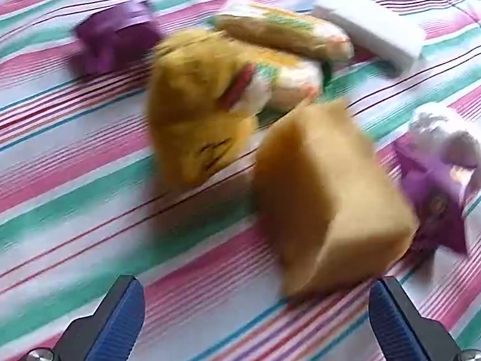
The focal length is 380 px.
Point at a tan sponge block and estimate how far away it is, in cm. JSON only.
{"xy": [334, 200], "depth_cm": 15.3}
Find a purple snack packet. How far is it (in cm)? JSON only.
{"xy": [433, 200], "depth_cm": 19.4}
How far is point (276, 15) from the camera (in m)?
0.260
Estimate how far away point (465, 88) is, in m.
0.316
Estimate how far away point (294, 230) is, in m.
0.174
